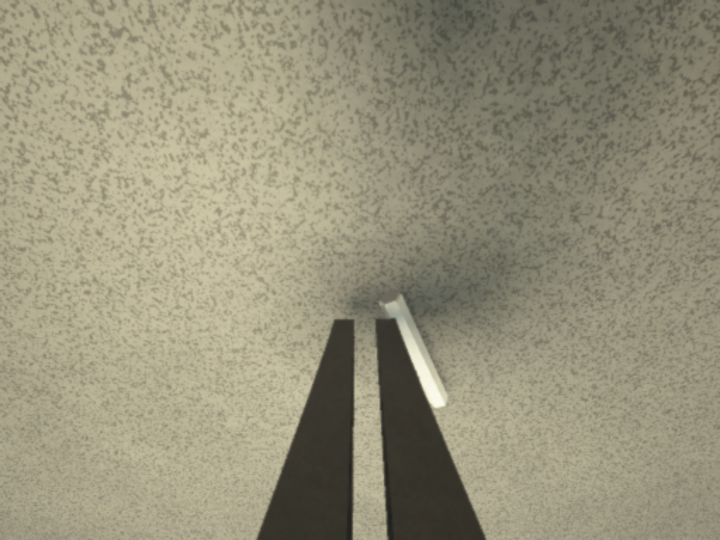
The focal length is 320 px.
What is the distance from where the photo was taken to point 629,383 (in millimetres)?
144

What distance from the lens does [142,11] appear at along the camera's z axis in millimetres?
74

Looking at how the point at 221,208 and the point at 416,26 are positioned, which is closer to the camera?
the point at 416,26

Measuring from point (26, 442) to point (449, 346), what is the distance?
0.724 feet

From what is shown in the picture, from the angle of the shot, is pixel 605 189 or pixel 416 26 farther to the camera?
pixel 605 189

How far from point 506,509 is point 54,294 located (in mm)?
273

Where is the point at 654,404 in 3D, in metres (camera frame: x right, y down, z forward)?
(0.141, 0.064, 0.152)

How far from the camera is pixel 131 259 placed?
0.11 metres

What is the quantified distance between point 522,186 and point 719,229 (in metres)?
0.07

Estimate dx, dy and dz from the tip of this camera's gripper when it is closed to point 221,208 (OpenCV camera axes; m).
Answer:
(-0.045, -0.038, -0.010)

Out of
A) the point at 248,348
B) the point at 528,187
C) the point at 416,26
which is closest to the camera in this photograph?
the point at 416,26

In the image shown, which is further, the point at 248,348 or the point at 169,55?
the point at 248,348

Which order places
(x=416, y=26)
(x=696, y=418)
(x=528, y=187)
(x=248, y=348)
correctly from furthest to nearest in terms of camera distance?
(x=696, y=418)
(x=248, y=348)
(x=528, y=187)
(x=416, y=26)

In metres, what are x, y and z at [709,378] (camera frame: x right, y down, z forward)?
(0.157, 0.049, 0.143)

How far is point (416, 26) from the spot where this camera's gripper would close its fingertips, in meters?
0.09

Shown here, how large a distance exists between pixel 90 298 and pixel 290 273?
75 millimetres

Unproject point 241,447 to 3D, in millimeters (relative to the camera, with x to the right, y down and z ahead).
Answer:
(-63, 95, 169)

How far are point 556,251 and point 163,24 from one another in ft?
0.42

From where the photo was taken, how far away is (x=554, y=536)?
23.4 centimetres

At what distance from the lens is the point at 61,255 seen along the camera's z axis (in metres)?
0.11

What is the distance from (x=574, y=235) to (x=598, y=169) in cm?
2.1

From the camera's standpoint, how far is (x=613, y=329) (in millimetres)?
127

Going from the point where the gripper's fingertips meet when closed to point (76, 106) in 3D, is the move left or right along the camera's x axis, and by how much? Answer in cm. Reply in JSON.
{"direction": "left", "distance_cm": 7.6}

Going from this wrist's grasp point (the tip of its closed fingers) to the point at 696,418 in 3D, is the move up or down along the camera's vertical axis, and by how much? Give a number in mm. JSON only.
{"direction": "down", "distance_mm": 55}

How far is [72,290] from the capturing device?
4.51 inches

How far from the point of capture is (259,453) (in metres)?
0.17

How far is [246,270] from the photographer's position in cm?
11.1
